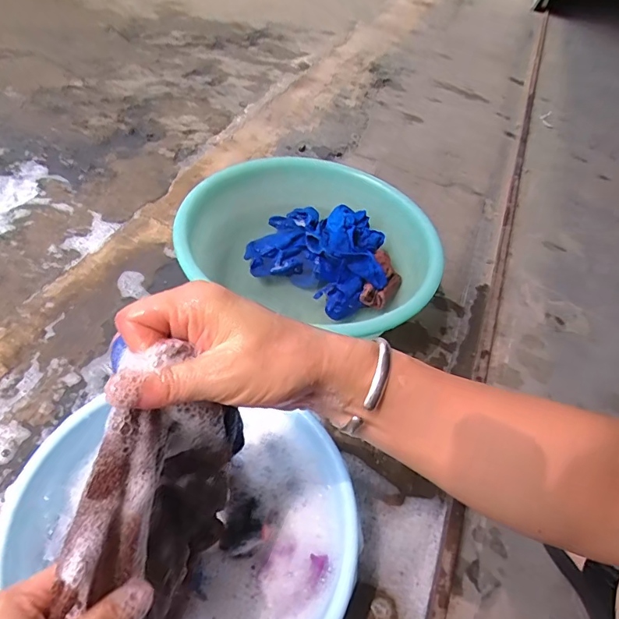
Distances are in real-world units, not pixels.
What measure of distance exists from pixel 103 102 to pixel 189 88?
20.5 centimetres

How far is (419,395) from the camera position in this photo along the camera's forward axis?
0.847 ft

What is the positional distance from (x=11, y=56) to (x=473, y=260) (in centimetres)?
123.3

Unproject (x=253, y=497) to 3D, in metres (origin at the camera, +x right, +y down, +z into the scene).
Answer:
(-0.053, 0.178, 0.424)

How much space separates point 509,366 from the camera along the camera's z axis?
683 mm

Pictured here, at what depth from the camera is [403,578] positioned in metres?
0.465

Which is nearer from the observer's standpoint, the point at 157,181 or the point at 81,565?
the point at 81,565

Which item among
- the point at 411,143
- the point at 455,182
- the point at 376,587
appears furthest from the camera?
the point at 411,143

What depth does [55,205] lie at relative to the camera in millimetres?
756

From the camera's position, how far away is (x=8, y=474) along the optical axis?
470mm

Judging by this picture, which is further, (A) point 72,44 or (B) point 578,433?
(A) point 72,44

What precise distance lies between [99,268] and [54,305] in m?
0.087

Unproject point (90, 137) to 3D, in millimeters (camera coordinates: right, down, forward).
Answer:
(-450, -354, 923)

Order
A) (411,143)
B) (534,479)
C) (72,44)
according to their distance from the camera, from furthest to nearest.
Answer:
(72,44) → (411,143) → (534,479)

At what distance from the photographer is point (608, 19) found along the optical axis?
62.30 inches

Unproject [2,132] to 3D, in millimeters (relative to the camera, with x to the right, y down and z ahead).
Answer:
(-617, -357, 902)

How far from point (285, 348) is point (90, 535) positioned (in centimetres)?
13.9

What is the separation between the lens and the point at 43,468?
37.8 centimetres

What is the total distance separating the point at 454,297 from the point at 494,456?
506 mm

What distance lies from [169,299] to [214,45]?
54.78 inches

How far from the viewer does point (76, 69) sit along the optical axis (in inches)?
44.02

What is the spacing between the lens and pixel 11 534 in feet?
1.139

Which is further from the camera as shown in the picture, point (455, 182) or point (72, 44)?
point (72, 44)
